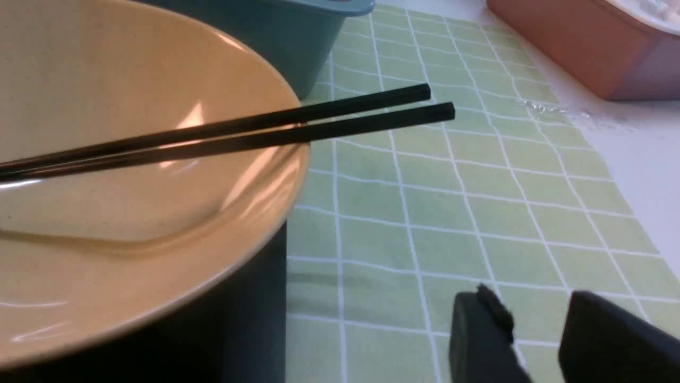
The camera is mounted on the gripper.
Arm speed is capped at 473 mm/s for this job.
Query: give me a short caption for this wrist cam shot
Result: Black sticks across a tan bowl
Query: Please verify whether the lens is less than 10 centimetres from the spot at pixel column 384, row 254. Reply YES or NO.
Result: NO.
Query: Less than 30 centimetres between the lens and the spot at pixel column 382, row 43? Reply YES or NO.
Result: NO.
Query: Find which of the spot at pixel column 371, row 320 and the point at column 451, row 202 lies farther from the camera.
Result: point at column 451, row 202
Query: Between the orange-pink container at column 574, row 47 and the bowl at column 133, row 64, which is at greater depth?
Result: orange-pink container
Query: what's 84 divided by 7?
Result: 12
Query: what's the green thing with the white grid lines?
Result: A checked cloth
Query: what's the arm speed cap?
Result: 473 mm/s
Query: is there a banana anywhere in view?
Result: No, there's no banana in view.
